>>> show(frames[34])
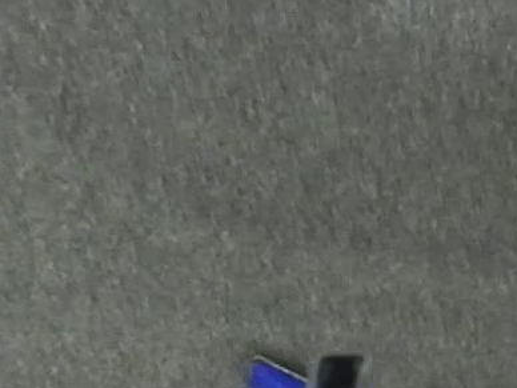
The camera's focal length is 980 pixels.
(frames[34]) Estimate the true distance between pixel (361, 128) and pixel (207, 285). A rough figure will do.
9 cm
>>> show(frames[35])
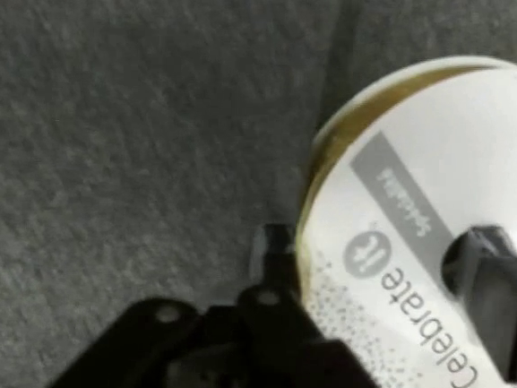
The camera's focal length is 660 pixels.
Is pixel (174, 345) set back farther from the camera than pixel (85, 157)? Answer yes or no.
no
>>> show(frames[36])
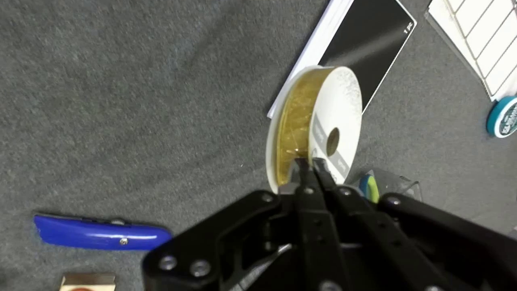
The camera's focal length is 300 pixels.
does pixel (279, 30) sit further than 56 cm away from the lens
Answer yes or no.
no
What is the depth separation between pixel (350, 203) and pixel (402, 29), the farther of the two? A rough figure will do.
27 cm
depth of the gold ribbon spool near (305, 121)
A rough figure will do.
17 cm
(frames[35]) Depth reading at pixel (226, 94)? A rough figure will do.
17 cm
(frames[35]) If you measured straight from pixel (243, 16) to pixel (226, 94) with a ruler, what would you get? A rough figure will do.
2 cm
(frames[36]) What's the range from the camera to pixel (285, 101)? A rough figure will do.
18 cm
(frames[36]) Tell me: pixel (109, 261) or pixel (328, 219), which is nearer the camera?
pixel (328, 219)
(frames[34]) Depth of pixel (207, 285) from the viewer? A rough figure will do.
38 cm
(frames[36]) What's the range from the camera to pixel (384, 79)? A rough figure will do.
41 cm
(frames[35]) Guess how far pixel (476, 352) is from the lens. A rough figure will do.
18 cm
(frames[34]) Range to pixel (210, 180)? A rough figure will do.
37 cm
